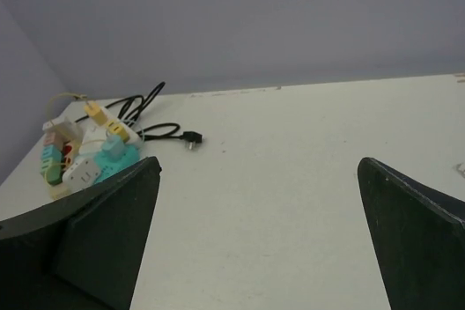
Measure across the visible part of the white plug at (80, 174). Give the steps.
Actual span ≈ 6.6 cm
Endpoints: (68, 187), (94, 161)
Span in pixels = √((94 - 68)² + (187 - 161)²) = 37 px
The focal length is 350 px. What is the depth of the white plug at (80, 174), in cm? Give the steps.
Distance from the camera = focal length × actual span / span in pixels = 350 × 6.6 / 37 = 62.4 cm
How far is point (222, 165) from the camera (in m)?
0.699
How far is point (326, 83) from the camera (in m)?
0.806
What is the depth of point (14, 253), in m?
0.064
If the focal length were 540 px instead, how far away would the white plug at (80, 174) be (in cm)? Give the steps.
Distance from the camera = focal length × actual span / span in pixels = 540 × 6.6 / 37 = 96.3 cm
